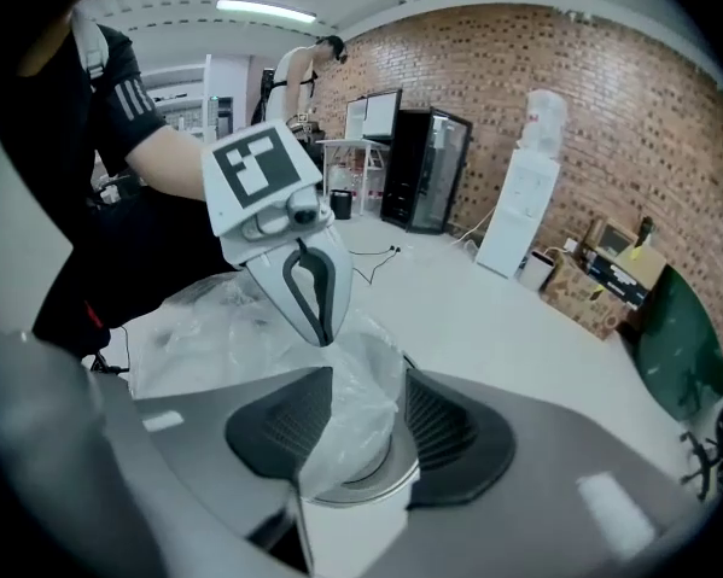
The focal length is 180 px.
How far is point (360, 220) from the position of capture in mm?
1725

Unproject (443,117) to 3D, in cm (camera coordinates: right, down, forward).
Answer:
(61.9, -131.4, 98.6)

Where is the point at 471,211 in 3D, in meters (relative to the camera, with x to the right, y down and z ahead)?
(1.018, -0.714, 1.443)

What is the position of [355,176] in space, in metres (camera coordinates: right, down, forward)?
(-0.073, -1.201, 1.755)

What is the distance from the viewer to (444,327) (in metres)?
0.714

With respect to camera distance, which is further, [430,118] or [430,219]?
[430,219]

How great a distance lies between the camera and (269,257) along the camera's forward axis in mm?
148

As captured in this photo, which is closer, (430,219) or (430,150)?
(430,150)

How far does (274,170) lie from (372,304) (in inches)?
27.70

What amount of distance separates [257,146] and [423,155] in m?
1.551

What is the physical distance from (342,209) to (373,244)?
2.011 ft

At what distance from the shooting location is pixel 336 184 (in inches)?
76.18

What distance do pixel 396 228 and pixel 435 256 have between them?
0.553 metres

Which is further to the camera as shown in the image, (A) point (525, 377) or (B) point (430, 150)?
(B) point (430, 150)

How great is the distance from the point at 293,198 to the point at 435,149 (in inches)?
62.81

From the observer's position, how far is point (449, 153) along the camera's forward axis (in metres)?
1.179

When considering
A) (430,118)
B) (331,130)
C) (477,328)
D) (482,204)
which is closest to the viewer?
(477,328)

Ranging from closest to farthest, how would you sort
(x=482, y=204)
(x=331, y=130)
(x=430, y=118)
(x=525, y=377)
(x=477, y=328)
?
(x=525, y=377), (x=477, y=328), (x=430, y=118), (x=482, y=204), (x=331, y=130)

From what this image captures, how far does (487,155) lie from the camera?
111.7 centimetres

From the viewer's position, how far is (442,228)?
158.9cm

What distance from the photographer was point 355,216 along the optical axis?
1806 millimetres

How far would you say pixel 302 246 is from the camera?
16.6 cm

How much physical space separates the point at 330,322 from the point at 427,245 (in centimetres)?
139.4
